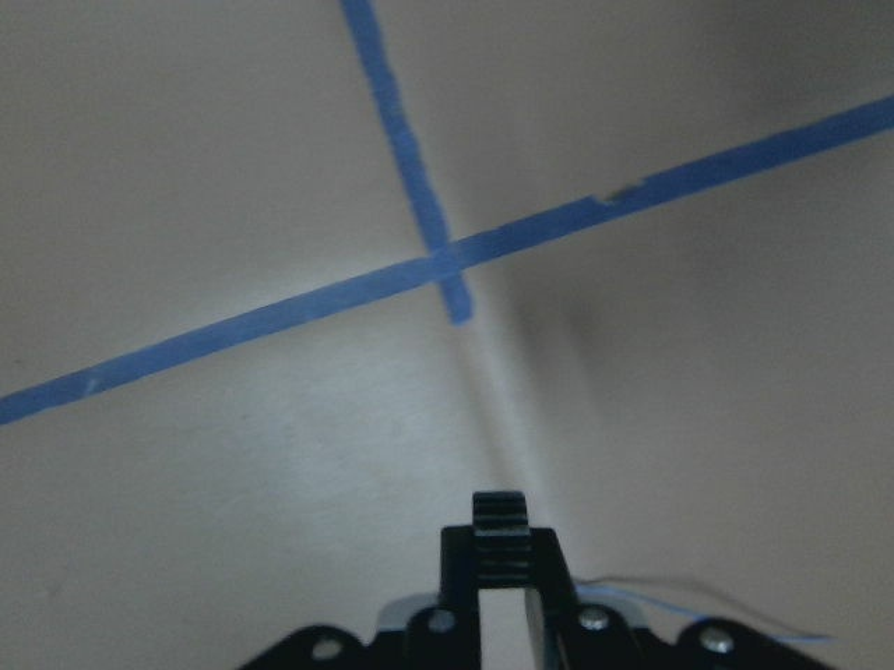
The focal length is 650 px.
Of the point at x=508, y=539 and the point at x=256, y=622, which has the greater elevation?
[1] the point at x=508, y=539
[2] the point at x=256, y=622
1
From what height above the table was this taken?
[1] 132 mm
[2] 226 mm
2
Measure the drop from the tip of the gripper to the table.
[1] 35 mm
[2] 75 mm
2
